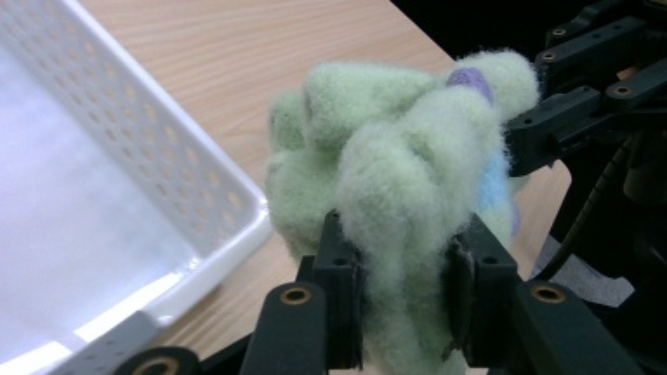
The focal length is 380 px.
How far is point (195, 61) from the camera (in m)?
0.305
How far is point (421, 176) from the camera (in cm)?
7.2
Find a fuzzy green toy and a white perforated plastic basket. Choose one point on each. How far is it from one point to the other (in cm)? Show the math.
Fuzzy green toy: at (389, 155), depth: about 7.2 cm
White perforated plastic basket: at (134, 219), depth: about 21.9 cm
Offset across the image: about 14.2 cm
Depth offset = 21.9 - 7.2 = 14.7 cm
Total distance = sqrt(offset across the image^2 + depth offset^2) = sqrt(14.2^2 + 14.7^2) = 20.4 cm
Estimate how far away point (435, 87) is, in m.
0.098
